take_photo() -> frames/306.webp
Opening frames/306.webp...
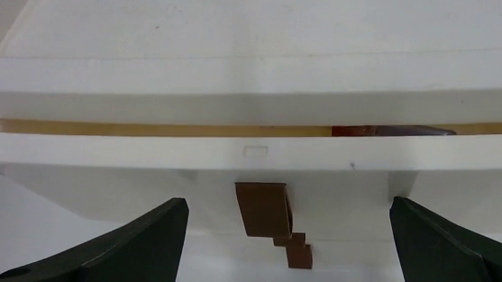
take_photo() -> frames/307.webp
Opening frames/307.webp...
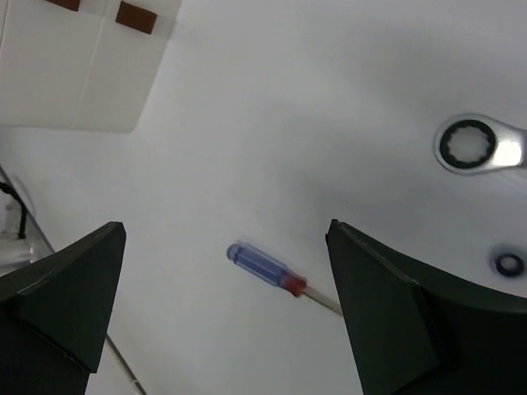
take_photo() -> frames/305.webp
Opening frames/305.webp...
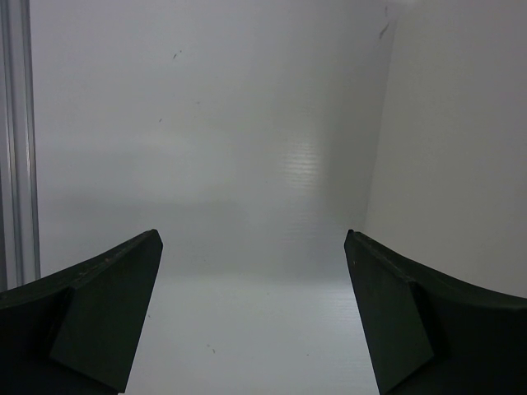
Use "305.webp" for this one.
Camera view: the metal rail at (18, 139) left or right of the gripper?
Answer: left
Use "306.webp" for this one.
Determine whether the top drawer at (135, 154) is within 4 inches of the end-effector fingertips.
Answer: yes
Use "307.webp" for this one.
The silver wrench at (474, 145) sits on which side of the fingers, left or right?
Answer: right
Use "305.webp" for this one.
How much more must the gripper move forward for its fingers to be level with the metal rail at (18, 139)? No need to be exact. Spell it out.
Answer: seven inches
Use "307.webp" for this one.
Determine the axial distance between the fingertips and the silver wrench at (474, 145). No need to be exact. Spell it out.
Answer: three inches
